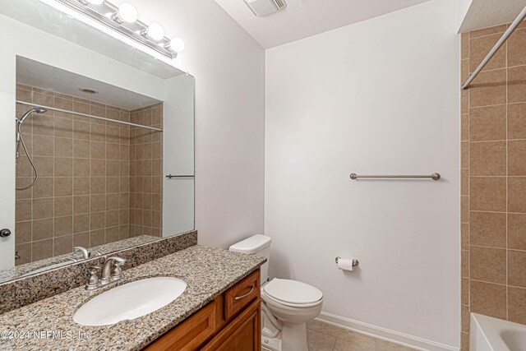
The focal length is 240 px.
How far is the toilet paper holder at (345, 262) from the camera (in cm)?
190.3
